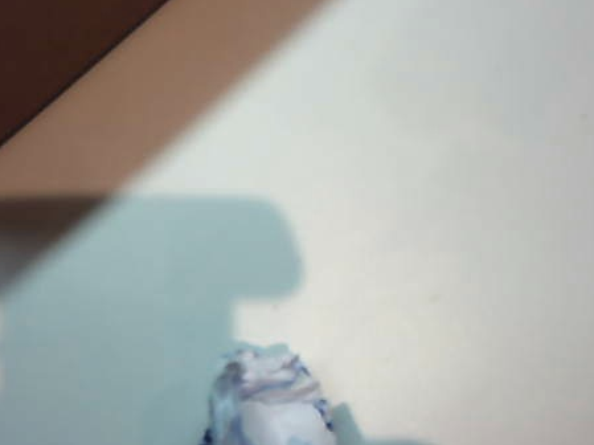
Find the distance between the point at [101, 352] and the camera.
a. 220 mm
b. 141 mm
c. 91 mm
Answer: b.
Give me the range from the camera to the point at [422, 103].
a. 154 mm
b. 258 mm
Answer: a.
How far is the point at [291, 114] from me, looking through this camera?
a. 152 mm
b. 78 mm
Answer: a.
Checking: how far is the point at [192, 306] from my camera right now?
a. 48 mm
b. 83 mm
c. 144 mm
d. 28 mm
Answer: c.
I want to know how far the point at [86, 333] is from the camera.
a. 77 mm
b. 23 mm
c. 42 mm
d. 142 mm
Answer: d.
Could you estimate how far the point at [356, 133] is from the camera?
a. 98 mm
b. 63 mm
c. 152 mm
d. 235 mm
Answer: c.
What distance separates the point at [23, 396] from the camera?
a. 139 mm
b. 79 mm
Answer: a.
